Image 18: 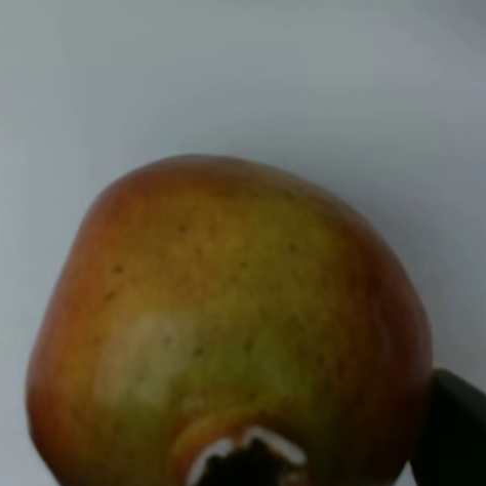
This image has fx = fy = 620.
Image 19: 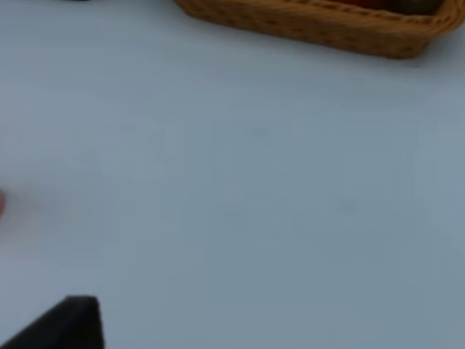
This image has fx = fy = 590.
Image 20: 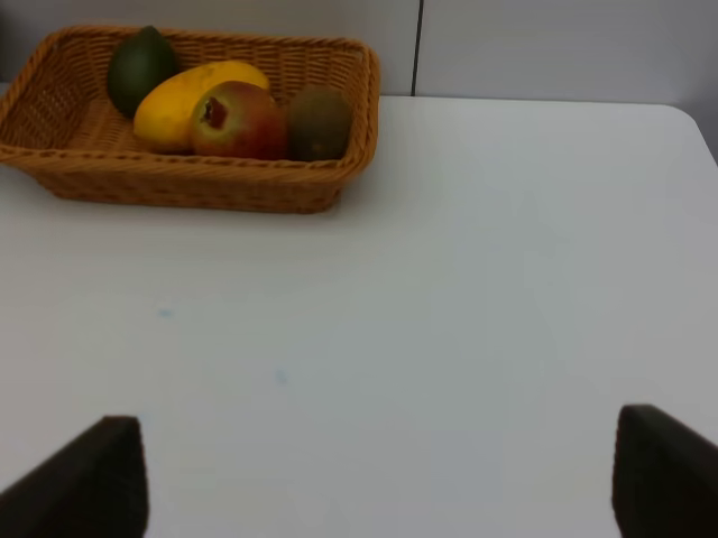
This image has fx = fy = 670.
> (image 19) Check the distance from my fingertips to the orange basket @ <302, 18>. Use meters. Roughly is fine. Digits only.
0.42
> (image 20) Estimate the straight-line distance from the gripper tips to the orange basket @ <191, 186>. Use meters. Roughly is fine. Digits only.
0.44
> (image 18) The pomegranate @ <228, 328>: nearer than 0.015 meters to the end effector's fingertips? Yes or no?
no
